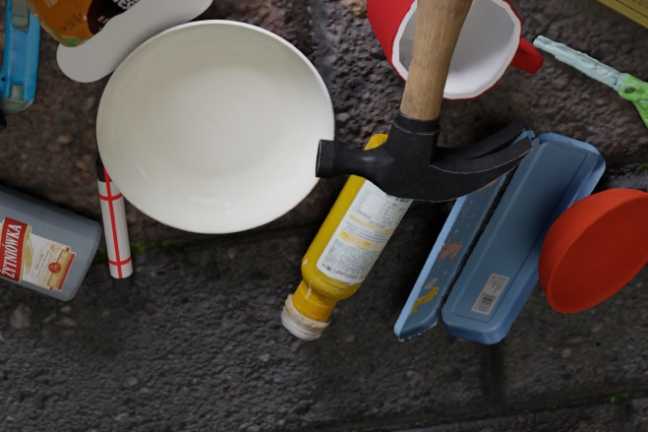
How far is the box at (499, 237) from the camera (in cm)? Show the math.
Edge pixels: (531, 131), (406, 338)
True size ≈ 20.2 cm
Size in the image = √((531 − 406)² + (338 − 131)²) = 242 px
Focal length ≈ 900 px
Depth = focal length × true size ÷ size in the image = 900 × 20.2 ÷ 242 = 75.1 cm
